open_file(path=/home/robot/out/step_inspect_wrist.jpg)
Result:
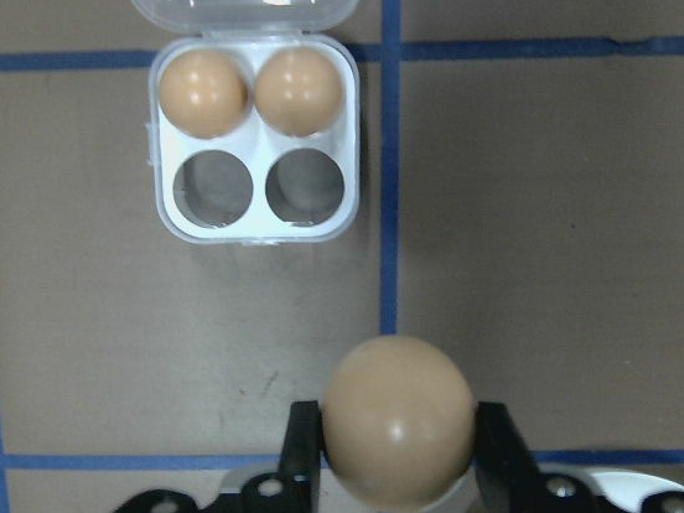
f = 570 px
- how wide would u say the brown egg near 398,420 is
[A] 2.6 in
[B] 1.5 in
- [B]
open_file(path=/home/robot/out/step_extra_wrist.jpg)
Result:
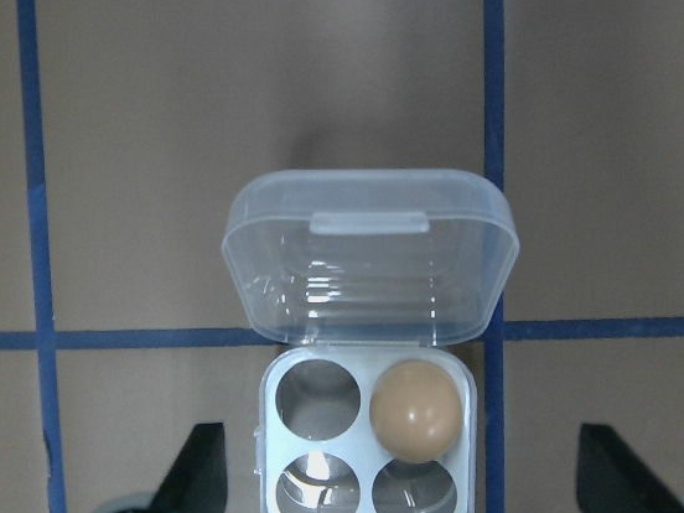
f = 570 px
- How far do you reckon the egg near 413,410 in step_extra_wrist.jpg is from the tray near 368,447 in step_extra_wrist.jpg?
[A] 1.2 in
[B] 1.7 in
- [B]
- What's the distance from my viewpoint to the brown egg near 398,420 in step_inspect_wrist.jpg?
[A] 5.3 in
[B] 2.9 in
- [A]
